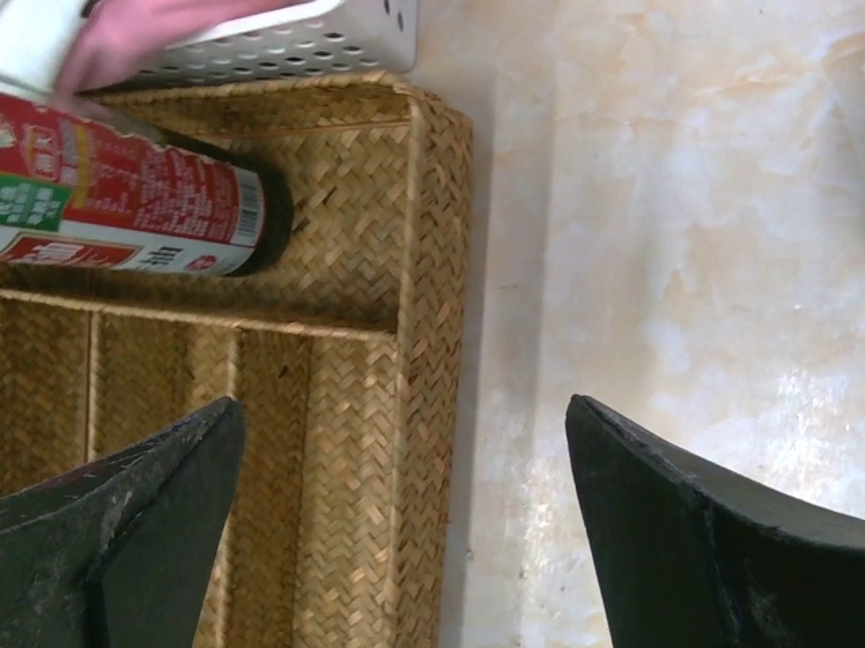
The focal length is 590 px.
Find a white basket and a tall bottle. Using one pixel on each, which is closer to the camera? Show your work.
White basket: pixel (322, 37), depth ~ 23.8 cm
Tall bottle: pixel (0, 174), depth ~ 17.3 cm
Comparison: 17.3 < 23.8
Answer: tall bottle
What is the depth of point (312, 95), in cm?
25.9
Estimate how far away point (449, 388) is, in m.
0.26
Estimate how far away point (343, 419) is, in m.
0.30
